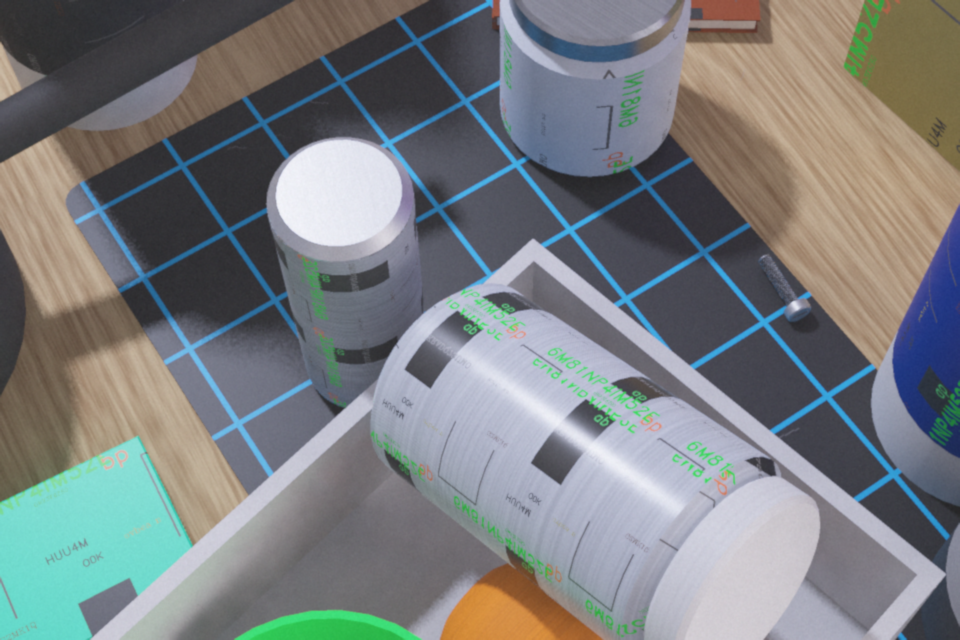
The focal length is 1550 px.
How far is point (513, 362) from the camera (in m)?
0.524
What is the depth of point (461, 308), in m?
0.544
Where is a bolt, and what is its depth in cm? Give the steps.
Location: (785, 291)
Edges: (762, 257), (802, 317)
Size in pixels = sqrt((802 - 762)^2 + (317 - 257)^2) = 72 px
Real size ≈ 3.3 cm
Depth = focal length * real size / size in pixels = 1550 * 3.3 / 72 = 71.0 cm
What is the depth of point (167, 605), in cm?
55.3
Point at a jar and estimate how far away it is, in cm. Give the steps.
Location: (590, 474)
Edges: (392, 352), (782, 612)
Size in pixels = sqrt((782 - 392)^2 + (612 - 352)^2) = 469 px
Real size ≈ 16.0 cm
Depth = focal length * real size / size in pixels = 1550 * 16.0 / 469 = 52.9 cm
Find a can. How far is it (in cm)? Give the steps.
Location: (347, 259)
Edges: (285, 285), (418, 253)
Size in pixels = sqrt((418 - 285)^2 + (285 - 253)^2) = 137 px
Real size ≈ 5.2 cm
Depth = focal length * real size / size in pixels = 1550 * 5.2 / 137 = 58.8 cm
